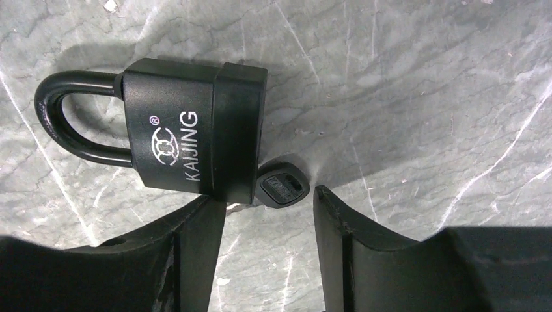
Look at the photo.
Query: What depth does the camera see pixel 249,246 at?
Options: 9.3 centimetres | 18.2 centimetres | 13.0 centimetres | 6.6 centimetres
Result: 18.2 centimetres
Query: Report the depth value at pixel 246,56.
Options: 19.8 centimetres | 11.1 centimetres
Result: 11.1 centimetres
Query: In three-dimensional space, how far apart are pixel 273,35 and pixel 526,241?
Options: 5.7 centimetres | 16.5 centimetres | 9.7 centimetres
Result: 9.7 centimetres
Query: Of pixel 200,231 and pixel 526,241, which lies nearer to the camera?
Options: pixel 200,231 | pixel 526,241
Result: pixel 526,241
